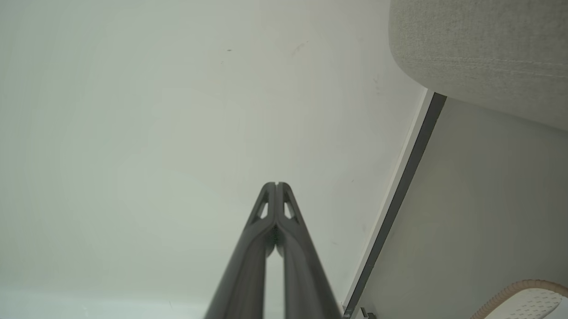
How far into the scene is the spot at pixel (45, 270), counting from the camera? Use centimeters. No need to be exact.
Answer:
80 centimeters from the camera.
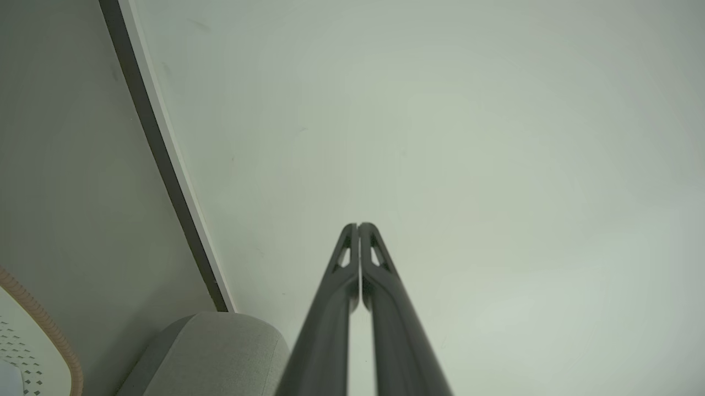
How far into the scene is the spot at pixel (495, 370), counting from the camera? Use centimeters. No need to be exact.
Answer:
110 centimeters from the camera.
